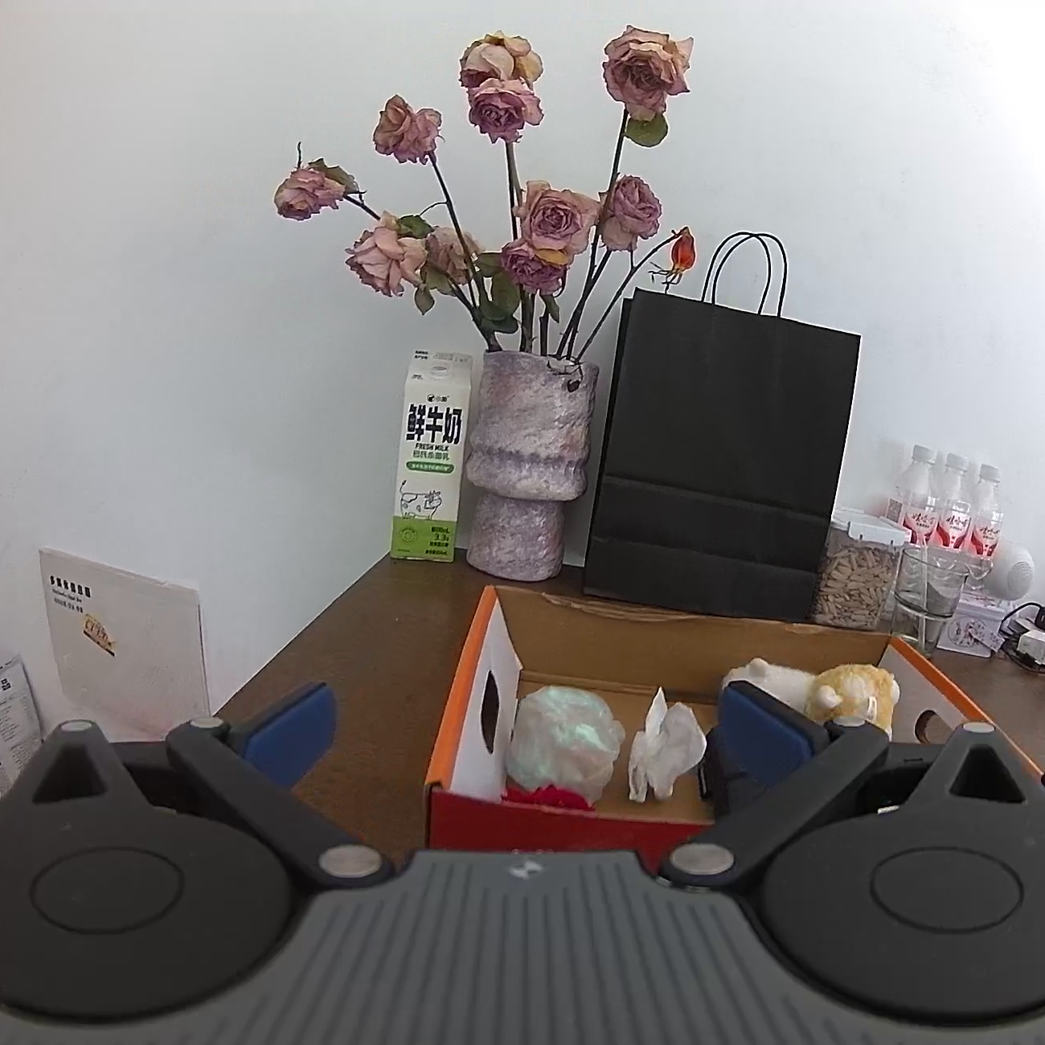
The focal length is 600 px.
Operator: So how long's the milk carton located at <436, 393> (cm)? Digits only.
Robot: 23.1
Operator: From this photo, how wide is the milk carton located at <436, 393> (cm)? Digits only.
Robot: 6.8
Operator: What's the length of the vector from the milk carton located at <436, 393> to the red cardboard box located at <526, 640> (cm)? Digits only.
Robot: 31.7
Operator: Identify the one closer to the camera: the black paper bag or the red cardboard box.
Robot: red cardboard box
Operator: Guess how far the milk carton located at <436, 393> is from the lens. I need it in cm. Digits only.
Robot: 63.0
